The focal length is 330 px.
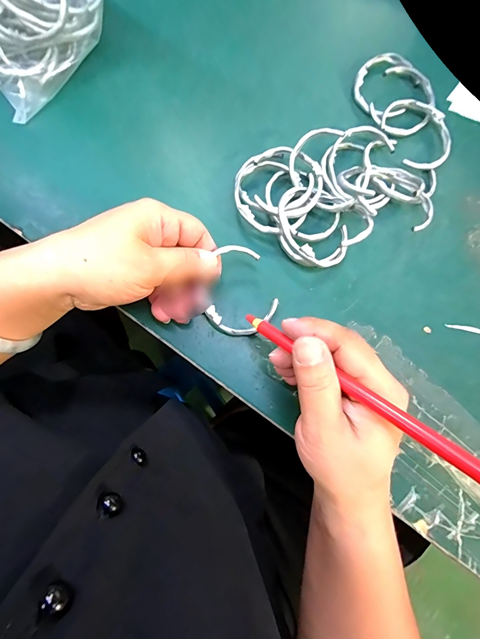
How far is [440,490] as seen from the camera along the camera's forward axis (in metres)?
0.23

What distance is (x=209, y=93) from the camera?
0.30m

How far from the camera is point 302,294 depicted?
0.866 ft

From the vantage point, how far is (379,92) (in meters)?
0.30

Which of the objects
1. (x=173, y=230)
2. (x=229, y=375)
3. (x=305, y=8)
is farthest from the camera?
(x=305, y=8)

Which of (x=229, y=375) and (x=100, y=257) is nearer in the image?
(x=100, y=257)

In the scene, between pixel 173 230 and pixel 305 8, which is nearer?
pixel 173 230

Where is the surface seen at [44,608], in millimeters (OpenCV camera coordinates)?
(-69, 102, 115)

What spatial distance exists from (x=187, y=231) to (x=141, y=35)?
0.23 metres

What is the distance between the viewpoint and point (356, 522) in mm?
185

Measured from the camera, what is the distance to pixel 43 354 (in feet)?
1.11

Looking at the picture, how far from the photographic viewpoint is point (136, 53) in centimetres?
30.1

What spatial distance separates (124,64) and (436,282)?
33.7 cm

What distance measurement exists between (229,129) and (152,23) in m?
0.13

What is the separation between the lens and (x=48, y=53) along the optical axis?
0.28m

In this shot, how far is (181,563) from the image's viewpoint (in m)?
0.16

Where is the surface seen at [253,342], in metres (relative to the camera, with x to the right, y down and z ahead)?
(0.010, 0.018, 0.255)

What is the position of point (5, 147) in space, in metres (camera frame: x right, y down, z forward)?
(-0.203, -0.149, 0.284)

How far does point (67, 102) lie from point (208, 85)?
128 millimetres

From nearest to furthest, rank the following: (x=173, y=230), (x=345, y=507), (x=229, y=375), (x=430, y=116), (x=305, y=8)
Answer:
1. (x=345, y=507)
2. (x=173, y=230)
3. (x=229, y=375)
4. (x=430, y=116)
5. (x=305, y=8)

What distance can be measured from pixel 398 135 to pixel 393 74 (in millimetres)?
62

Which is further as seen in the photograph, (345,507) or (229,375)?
(229,375)

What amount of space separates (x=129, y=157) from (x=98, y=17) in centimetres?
11.9
